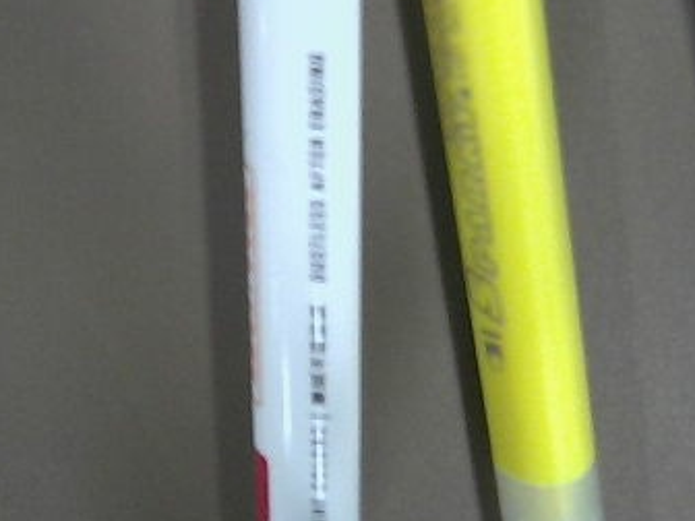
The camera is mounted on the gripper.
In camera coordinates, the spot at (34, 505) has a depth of 16.1 centimetres.
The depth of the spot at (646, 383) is 16.0 centimetres.
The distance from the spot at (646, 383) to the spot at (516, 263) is 3.8 centimetres.
